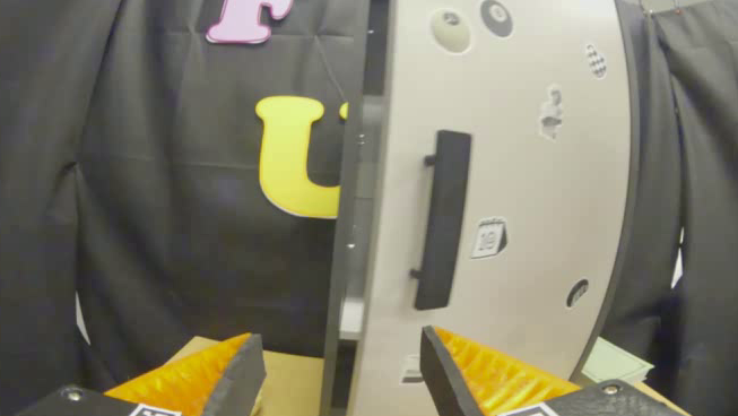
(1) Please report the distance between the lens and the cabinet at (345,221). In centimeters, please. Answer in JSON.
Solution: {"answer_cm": 44.1}
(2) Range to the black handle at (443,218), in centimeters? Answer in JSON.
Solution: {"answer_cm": 29.4}
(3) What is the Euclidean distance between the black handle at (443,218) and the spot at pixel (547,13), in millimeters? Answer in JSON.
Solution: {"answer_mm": 291}
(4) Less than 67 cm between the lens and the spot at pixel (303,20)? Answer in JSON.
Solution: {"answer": false}
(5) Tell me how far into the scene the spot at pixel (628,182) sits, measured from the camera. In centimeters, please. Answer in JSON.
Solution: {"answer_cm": 38.8}
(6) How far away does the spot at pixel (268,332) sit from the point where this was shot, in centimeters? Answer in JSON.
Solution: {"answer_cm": 95.0}
